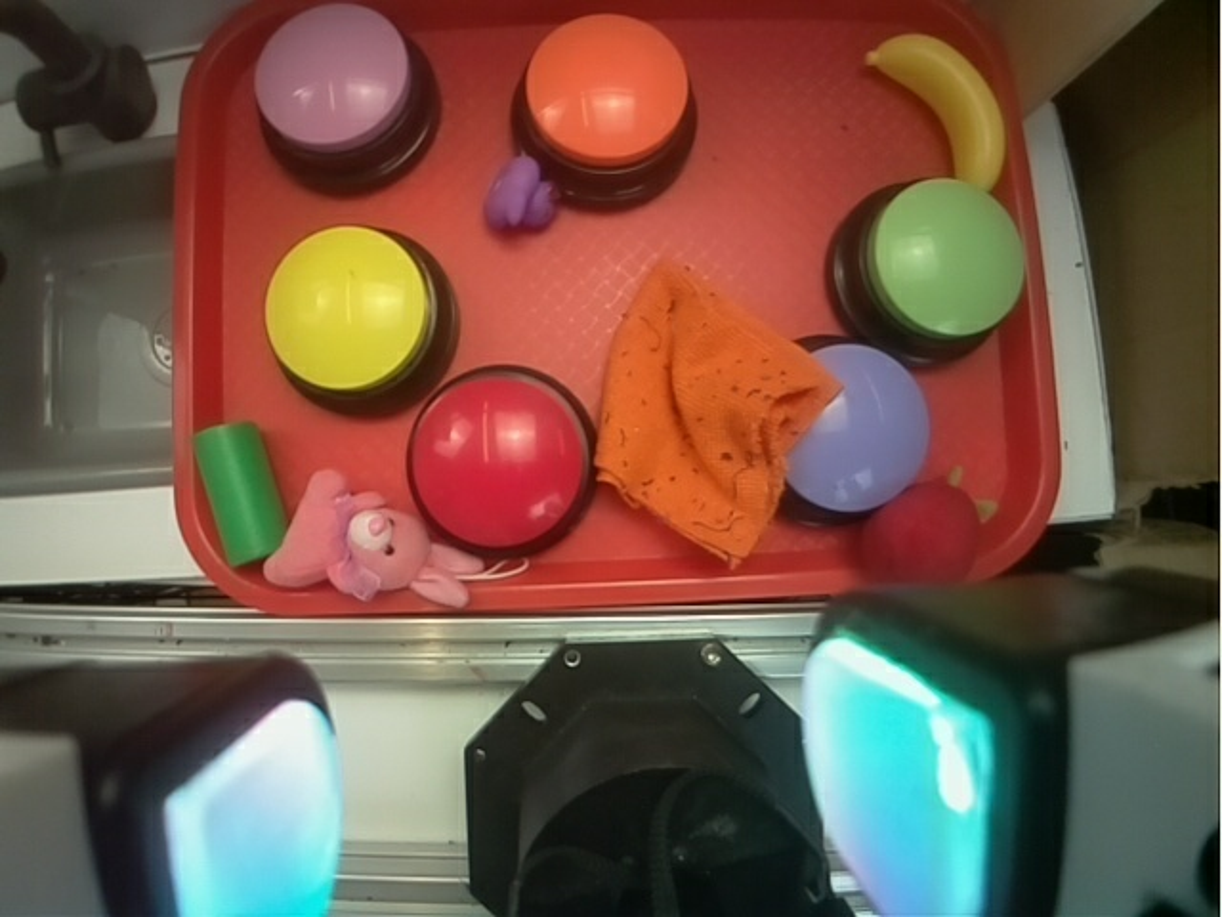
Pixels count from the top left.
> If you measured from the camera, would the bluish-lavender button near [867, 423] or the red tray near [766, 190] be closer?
The bluish-lavender button
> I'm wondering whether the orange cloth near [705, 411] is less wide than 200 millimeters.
Yes
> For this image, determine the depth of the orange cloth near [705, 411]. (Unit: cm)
26.1 centimeters
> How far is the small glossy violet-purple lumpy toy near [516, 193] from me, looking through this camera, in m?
0.275 meters
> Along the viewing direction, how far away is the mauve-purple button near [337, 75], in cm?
26.7 centimeters
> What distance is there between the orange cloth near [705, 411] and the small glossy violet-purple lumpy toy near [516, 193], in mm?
127 millimeters
